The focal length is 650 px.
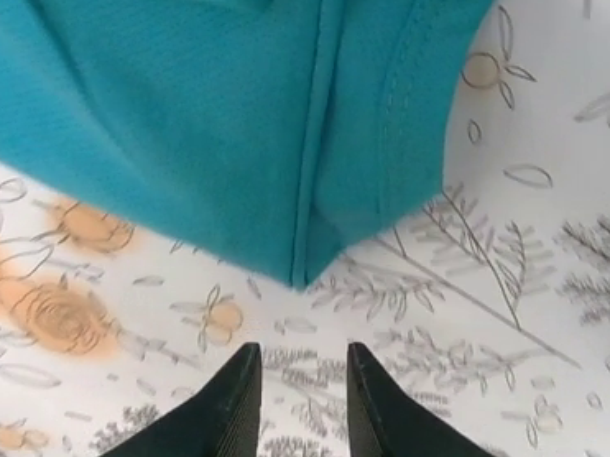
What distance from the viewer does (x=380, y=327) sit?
0.610ft

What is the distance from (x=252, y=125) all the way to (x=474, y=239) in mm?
65

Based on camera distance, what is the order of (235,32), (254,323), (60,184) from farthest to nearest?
1. (254,323)
2. (60,184)
3. (235,32)

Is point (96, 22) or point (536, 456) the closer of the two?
point (96, 22)

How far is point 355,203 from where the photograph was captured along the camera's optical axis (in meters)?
0.154

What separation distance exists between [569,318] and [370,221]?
0.218ft

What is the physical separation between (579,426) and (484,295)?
2.43 inches

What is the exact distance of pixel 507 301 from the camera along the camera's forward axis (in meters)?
0.177

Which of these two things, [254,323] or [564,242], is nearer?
[564,242]

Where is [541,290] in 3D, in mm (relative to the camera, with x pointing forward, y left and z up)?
(174, -64, -17)

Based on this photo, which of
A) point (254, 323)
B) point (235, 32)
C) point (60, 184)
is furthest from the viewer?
point (254, 323)

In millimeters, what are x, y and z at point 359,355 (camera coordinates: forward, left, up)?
(132, -11, -26)

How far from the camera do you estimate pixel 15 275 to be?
7.46 inches

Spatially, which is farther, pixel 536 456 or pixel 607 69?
pixel 536 456

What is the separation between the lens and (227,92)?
0.141 metres

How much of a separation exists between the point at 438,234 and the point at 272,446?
0.327ft

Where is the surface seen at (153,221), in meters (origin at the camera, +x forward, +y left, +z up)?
(0.158, 0.037, 0.002)

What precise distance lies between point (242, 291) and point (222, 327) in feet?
0.051

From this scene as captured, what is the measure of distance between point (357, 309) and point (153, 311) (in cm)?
6.1

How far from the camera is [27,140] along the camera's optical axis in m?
0.152

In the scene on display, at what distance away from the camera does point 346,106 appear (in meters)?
0.144

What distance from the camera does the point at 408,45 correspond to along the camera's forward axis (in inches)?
5.40

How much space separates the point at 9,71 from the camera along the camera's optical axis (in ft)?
0.467
